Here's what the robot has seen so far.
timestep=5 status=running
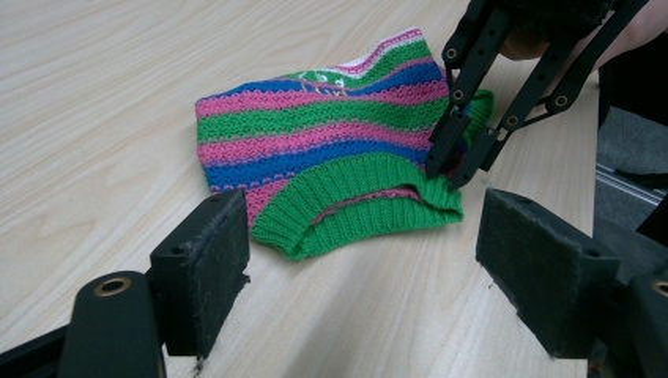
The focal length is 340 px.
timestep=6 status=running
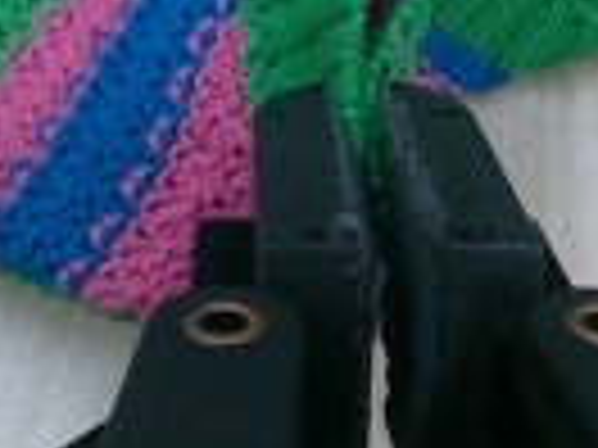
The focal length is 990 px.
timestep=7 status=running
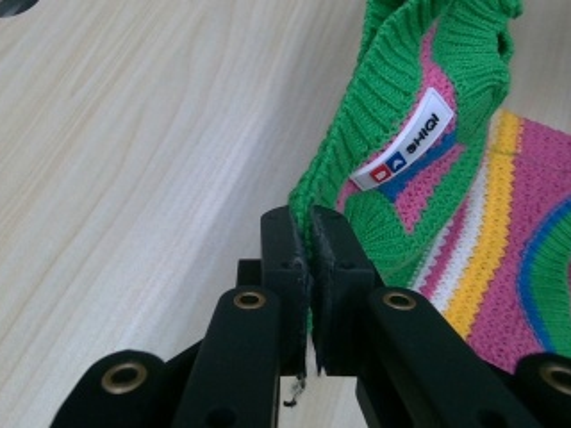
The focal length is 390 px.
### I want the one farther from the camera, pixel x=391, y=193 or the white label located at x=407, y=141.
Pixel x=391, y=193

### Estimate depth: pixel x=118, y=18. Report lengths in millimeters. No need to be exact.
259 millimeters

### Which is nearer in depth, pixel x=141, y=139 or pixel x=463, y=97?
Pixel x=463, y=97

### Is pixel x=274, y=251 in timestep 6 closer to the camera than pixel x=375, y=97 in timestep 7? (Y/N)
Y

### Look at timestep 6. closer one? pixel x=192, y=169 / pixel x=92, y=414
Pixel x=192, y=169

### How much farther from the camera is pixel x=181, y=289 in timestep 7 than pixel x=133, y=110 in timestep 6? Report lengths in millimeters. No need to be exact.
72 millimeters

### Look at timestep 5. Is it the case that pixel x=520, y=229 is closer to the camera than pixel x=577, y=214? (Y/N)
Y

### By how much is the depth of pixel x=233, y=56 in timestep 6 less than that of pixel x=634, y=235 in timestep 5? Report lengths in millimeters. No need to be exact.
193 millimeters

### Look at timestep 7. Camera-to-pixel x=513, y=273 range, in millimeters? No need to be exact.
197 millimeters

